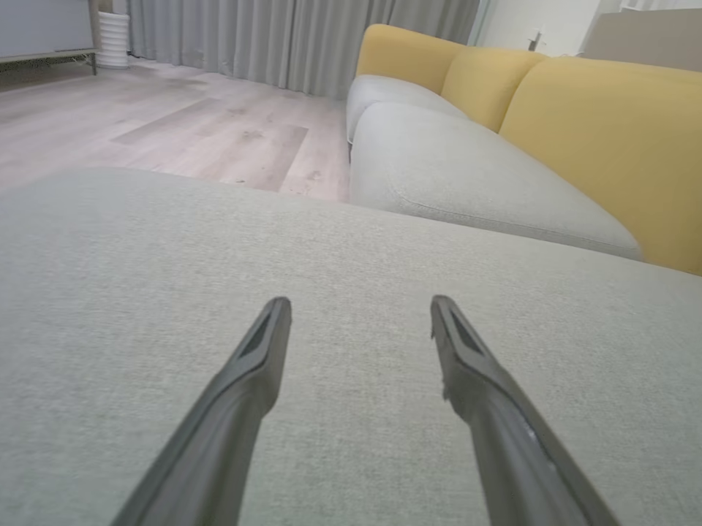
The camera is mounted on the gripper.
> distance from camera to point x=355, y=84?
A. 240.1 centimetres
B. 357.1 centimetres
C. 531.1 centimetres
A. 240.1 centimetres
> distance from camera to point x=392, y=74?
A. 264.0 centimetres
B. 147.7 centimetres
A. 264.0 centimetres
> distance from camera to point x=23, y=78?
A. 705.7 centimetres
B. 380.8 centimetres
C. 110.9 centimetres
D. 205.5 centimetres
D. 205.5 centimetres
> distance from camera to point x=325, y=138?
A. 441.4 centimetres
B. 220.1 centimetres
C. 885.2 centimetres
B. 220.1 centimetres
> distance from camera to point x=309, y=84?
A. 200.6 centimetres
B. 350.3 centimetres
B. 350.3 centimetres
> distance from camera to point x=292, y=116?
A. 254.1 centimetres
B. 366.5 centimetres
A. 254.1 centimetres
